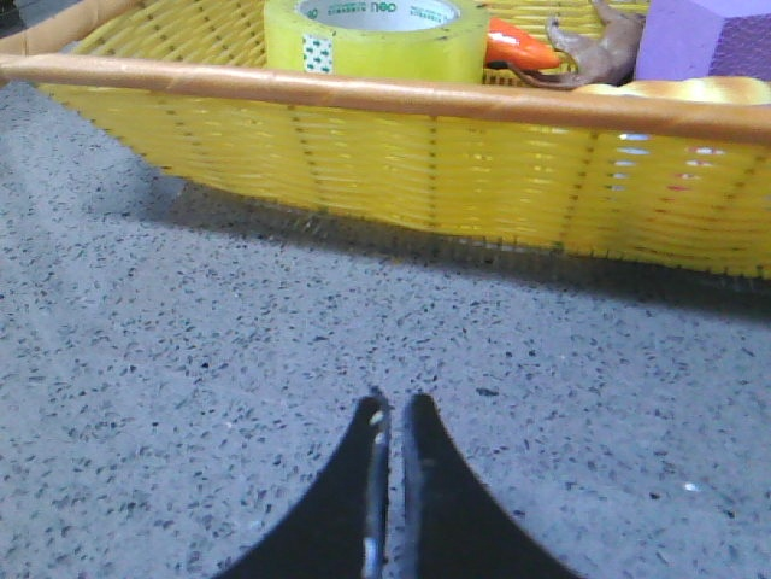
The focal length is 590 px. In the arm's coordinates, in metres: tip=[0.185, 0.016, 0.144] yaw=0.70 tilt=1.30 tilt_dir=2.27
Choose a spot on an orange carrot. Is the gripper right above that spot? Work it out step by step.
Orange carrot: pixel (518, 50)
Going straight down, the gripper lands at: (396, 543)
Offset right in the picture ≈ 0.078 m
Offset up in the picture ≈ 0.271 m
Picture right, in the arm's axes = (cos(yaw), sin(yaw)) = (cos(0.70), sin(0.70)) = (0.765, 0.644)
Picture up, in the arm's axes = (-sin(yaw), cos(yaw)) = (-0.644, 0.765)
Move = offset right × picture right + offset up × picture up = 0.078 × (0.765, 0.644) + 0.271 × (-0.644, 0.765) = (-0.115, 0.258) m
Target = tip + move = (0.185, 0.016) + (-0.115, 0.258) = (0.070, 0.274) m
Distance to move = √((-0.115)² + 0.258²) = 0.282 m
Lined up (within 0.02 m)? 0.282 ≥ 0.02, so no
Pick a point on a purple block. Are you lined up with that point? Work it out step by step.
Purple block: pixel (705, 36)
Going straight down, the gripper lands at: (396, 543)
Offset right in the picture ≈ 0.151 m
Offset up in the picture ≈ 0.210 m
Picture right, in the arm's axes = (cos(yaw), sin(yaw)) = (cos(0.70), sin(0.70)) = (0.765, 0.644)
Picture up, in the arm's axes = (-sin(yaw), cos(yaw)) = (-0.644, 0.765)
Move = offset right × picture right + offset up × picture up = 0.151 × (0.765, 0.644) + 0.210 × (-0.644, 0.765) = (-0.020, 0.258) m
Target = tip + move = (0.185, 0.016) + (-0.020, 0.258) = (0.165, 0.274) m
Distance to move = √((-0.020)² + 0.258²) = 0.259 m
Lined up (within 0.02 m)? 0.259 ≥ 0.02, so no
